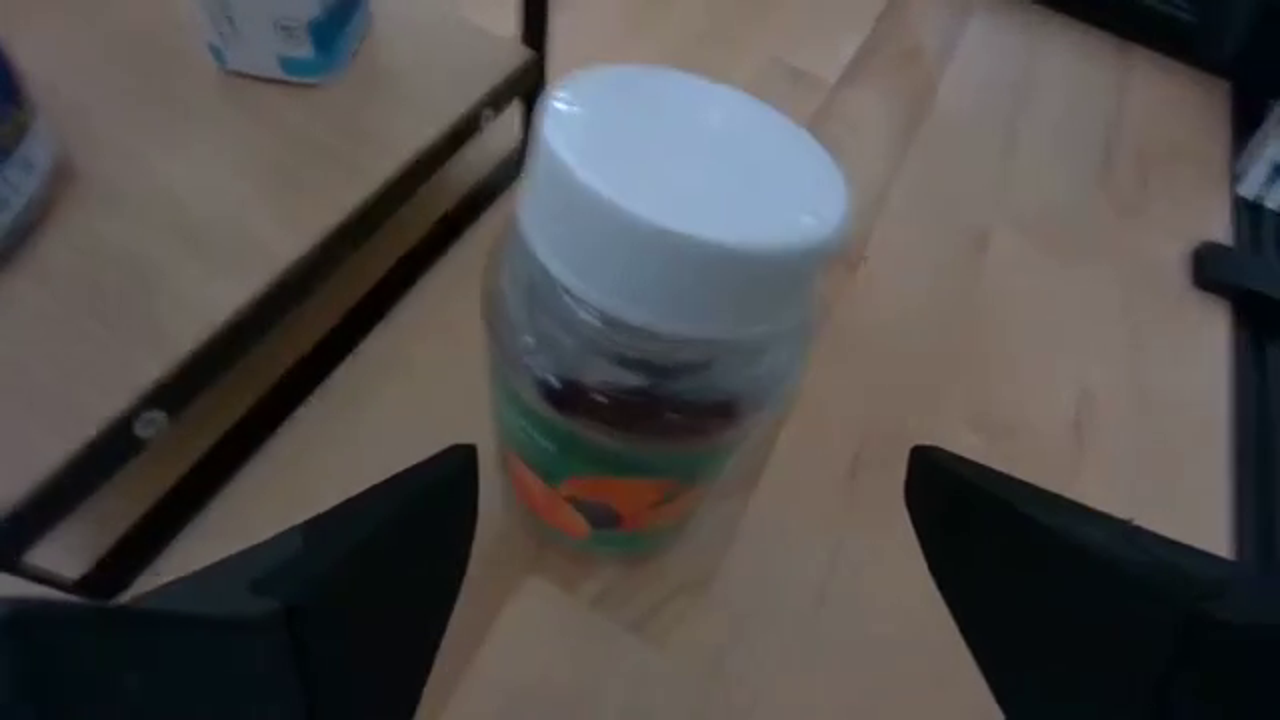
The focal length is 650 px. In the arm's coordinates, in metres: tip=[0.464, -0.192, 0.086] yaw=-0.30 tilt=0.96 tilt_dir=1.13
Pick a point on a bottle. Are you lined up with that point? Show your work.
Bottle: pixel (661, 321)
Going straight down, the gripper lands at: (621, 604)
Offset right in the image: about -0.013 m, ignoring height (the point only appears right of the landing spot because of the viewpoint)
Offset up in the image: about 0.015 m
Image right, in the arm's axes = (cos(yaw), sin(yaw)) = (cos(-0.30), sin(-0.30)) = (0.955, -0.296)
Image up, in the arm's axes = (-sin(yaw), cos(yaw)) = (0.296, 0.955)
Move = offset right * image right + offset up * image up = -0.013 * (0.955, -0.296) + 0.015 * (0.296, 0.955) = (-0.008, 0.018) m
Target = tip + move = (0.464, -0.192) + (-0.008, 0.018) = (0.456, -0.174) m
Distance to move = sqrt((-0.008)^2 + 0.018^2) = 0.01970 m
Lined up (within 0.02 m)? 0.01970 < 0.02, so yes
